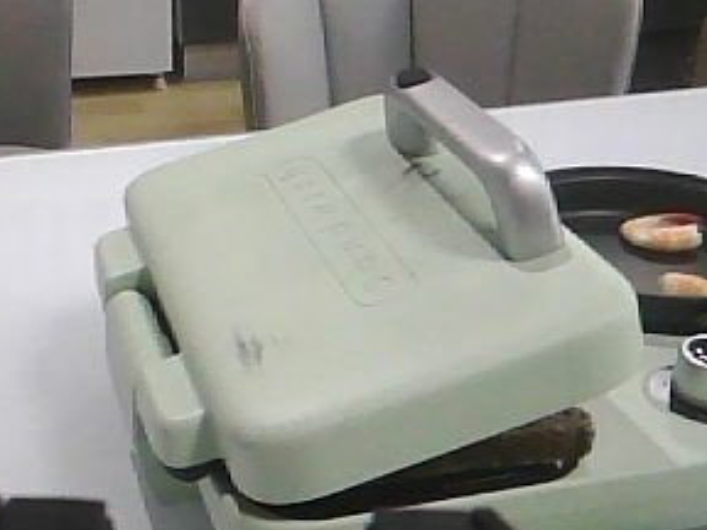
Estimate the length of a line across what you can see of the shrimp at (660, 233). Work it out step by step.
True size ≈ 4.0 cm
Edges: (622, 233), (700, 233)
Size in pixels = 700 - 622 = 78 px
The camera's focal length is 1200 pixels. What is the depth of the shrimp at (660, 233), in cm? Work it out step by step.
Depth = focal length × true size / size in pixels = 1200 × 4.0 / 78 = 61.5 cm
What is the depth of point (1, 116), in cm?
176.9
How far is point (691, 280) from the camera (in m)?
0.598
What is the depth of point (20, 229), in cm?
80.9
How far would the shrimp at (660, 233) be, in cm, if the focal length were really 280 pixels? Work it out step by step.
Depth = focal length × true size / size in pixels = 280 × 4.0 / 78 = 14.4 cm
